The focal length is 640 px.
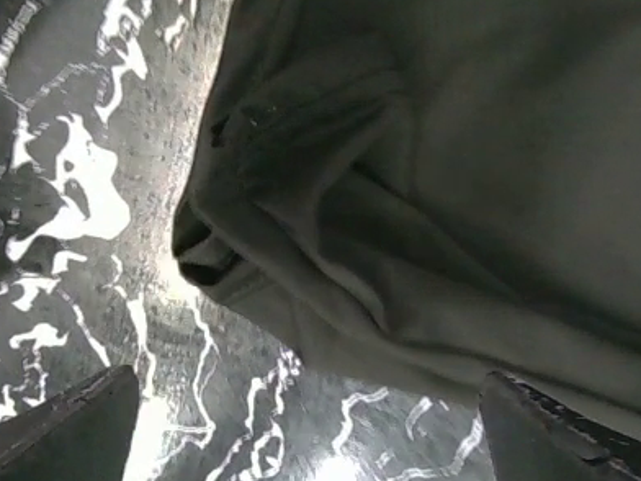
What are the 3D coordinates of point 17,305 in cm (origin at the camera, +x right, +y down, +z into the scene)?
(-10.9, 2.3, 22.6)

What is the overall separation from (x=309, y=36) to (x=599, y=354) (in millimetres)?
131

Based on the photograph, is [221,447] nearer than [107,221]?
No

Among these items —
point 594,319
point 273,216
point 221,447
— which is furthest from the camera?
point 221,447

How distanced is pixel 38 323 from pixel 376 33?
0.505 feet

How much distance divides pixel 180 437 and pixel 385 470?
8.0 centimetres

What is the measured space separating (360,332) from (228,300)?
0.045 meters

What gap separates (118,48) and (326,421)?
14.1cm

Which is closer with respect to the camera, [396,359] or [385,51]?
[385,51]

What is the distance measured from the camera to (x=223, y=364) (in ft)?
0.736

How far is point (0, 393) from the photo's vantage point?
0.244m

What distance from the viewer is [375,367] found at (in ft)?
0.670

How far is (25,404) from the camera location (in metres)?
0.245

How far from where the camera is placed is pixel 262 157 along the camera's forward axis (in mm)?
178

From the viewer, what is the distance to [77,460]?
0.109m

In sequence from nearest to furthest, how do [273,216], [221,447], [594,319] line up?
1. [273,216]
2. [594,319]
3. [221,447]

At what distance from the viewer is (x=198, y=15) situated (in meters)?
0.181

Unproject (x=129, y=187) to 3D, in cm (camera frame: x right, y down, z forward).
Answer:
(-6.0, -1.6, 20.3)

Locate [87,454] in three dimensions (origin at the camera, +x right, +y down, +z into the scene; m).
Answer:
(-0.043, 0.039, 0.114)

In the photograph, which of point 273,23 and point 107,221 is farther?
point 107,221

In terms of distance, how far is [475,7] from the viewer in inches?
6.71

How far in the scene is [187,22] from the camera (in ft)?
0.596

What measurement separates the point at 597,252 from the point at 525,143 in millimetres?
41
